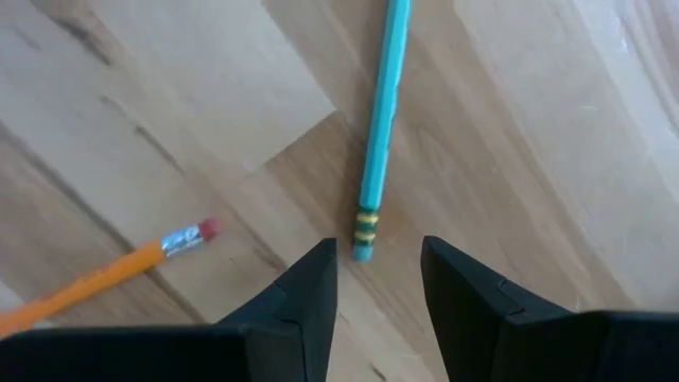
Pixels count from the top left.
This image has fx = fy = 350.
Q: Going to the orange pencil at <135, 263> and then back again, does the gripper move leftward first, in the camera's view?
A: yes
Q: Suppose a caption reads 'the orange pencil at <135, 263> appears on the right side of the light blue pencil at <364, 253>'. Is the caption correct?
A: no
